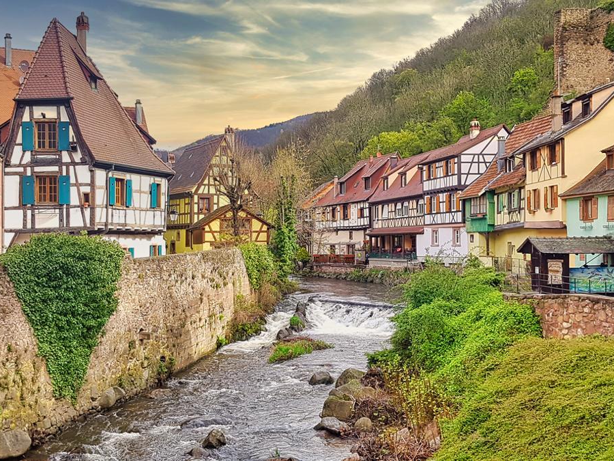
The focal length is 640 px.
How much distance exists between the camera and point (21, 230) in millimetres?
26462

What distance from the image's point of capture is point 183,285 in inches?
795

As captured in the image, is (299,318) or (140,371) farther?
(299,318)

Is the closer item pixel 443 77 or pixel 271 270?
pixel 271 270

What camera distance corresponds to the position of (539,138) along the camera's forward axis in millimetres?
32197

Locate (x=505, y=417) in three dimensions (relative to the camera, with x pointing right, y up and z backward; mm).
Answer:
(2807, -2650, -9176)

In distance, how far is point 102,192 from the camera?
27379 millimetres

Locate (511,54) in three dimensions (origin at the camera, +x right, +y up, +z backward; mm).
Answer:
(21099, 18122, -66924)

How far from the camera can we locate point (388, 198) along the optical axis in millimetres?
50615

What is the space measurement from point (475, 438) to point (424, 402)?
2.57 metres

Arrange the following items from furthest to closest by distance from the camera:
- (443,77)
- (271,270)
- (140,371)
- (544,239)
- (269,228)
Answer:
(443,77) > (269,228) > (271,270) > (544,239) > (140,371)

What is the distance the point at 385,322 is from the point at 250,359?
7.50 meters

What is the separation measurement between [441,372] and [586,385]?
13.4ft

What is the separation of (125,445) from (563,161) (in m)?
22.2

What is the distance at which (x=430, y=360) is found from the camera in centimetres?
1414

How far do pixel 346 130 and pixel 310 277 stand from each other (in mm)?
35657

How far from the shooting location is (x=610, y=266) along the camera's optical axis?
22.3 metres

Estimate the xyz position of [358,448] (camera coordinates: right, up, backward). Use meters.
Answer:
(0.91, -3.86, -11.40)

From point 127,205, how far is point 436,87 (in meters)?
55.6

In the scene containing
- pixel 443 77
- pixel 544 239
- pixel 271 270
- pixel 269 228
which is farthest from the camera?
pixel 443 77

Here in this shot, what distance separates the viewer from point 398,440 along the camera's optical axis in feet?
35.9

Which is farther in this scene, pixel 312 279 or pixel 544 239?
pixel 312 279

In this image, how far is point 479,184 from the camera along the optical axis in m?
39.1
